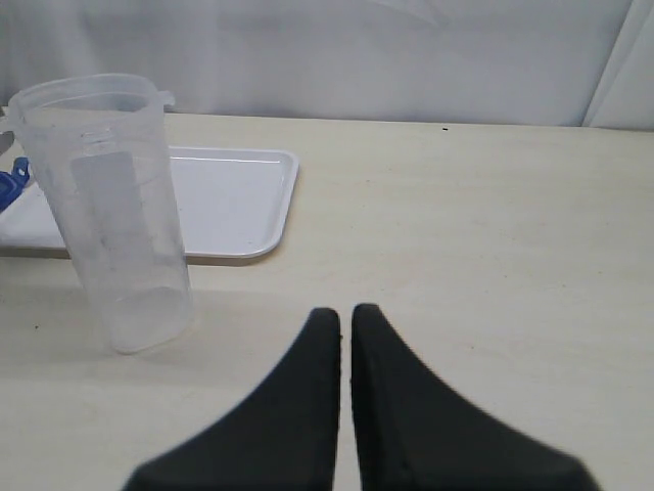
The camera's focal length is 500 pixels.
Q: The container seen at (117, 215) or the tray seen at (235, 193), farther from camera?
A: tray
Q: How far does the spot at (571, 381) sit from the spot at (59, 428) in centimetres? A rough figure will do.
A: 33
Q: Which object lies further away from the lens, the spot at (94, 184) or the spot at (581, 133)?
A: spot at (581, 133)
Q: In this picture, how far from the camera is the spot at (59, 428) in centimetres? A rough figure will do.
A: 30
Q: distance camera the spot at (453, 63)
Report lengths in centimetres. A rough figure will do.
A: 66
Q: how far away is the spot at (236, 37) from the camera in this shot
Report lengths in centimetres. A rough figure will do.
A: 66
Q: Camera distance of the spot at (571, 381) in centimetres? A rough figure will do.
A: 34
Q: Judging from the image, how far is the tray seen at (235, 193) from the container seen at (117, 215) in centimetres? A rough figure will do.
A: 24
